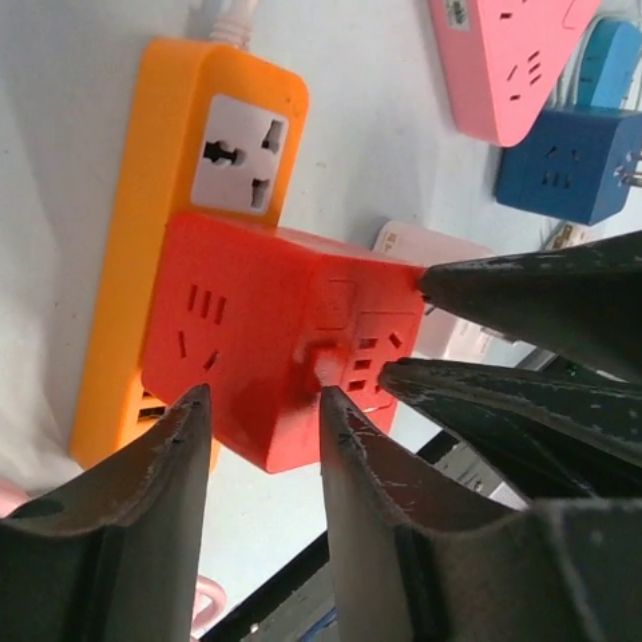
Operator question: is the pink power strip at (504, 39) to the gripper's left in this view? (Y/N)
N
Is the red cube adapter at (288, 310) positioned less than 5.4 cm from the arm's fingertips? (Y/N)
Y
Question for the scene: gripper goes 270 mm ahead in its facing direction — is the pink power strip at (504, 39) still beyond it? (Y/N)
N
